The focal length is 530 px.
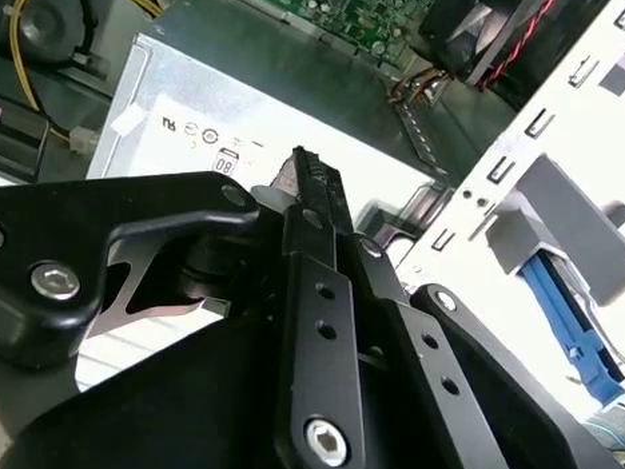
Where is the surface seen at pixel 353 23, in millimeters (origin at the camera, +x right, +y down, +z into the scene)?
(25, -129, 322)

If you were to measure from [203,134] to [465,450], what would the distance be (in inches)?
6.66

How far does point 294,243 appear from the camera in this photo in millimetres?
107

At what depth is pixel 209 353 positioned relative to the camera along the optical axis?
78 millimetres

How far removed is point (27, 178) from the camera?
21.4 centimetres

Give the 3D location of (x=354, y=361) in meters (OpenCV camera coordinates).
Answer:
(0.006, 0.019, 0.079)

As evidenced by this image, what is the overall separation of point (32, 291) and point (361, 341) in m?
0.060

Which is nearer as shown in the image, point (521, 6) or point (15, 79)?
point (521, 6)

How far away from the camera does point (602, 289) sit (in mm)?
291

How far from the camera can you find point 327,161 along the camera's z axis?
219 millimetres

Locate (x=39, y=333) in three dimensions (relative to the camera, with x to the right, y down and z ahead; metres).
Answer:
(-0.035, 0.013, 0.065)

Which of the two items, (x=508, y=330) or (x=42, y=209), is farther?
(x=508, y=330)

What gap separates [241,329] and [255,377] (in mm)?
10

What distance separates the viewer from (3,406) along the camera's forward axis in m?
0.062

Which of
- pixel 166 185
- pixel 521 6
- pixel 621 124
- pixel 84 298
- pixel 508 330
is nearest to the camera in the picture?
pixel 84 298

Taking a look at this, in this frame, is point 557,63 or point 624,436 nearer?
point 557,63

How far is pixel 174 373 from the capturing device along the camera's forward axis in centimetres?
7.1

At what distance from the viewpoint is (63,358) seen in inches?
2.75

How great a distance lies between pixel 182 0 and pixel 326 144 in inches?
4.43

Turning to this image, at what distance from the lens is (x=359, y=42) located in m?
0.330

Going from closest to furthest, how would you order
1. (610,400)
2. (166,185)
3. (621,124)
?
1. (166,185)
2. (610,400)
3. (621,124)

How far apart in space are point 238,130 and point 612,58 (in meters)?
0.135

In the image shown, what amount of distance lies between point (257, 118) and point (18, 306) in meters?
0.155
